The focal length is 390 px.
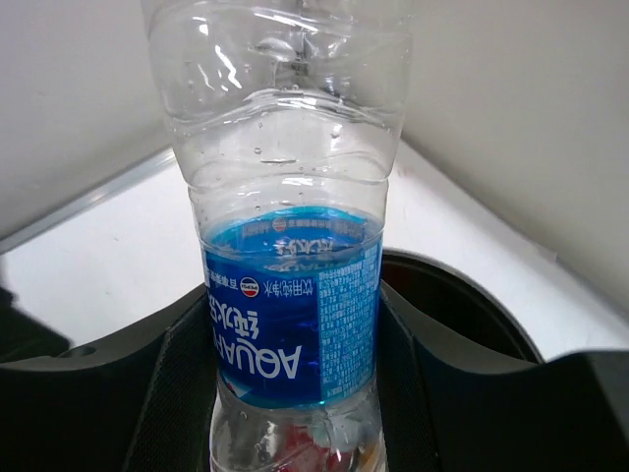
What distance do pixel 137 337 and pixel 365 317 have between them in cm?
6.0

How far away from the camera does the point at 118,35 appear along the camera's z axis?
0.548 metres

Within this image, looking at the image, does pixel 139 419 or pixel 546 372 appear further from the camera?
pixel 139 419

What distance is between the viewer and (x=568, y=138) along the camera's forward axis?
1.629 feet

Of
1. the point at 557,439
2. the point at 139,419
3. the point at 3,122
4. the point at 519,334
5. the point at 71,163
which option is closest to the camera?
the point at 557,439

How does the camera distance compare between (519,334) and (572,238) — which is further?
(572,238)

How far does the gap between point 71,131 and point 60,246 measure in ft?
0.593

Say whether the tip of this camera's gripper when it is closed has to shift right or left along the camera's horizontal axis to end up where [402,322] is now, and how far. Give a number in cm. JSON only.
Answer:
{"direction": "right", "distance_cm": 2.9}

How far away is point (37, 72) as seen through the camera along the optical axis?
1.675 feet

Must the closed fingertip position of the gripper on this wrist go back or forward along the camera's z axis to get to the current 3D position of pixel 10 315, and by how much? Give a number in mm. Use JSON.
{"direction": "forward", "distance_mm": 91}

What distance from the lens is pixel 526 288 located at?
0.585 m

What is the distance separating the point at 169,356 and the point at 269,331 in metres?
0.025

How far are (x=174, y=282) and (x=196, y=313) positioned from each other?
0.493 metres

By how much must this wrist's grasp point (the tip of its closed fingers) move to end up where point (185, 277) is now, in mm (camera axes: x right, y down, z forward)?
(-186, 37, 422)

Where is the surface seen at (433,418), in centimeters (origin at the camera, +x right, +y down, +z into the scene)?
(2.2, 3.2, 6.9)

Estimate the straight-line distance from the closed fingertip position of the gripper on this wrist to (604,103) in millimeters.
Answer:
485

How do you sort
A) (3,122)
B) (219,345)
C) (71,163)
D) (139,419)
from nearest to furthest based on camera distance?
1. (139,419)
2. (219,345)
3. (3,122)
4. (71,163)

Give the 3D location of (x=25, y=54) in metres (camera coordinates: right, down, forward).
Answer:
(-0.371, -0.240, 0.488)

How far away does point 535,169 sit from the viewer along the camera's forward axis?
558mm

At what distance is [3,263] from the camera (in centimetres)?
57.3

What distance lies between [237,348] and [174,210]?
571 millimetres

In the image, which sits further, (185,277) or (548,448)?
(185,277)

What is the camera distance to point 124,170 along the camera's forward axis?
2.273ft

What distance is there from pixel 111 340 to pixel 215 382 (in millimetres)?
50

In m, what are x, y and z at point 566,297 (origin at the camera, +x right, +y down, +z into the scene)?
(0.383, 0.084, 0.580)

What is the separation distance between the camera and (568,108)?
18.75 inches

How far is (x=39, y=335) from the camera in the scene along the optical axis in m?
0.264
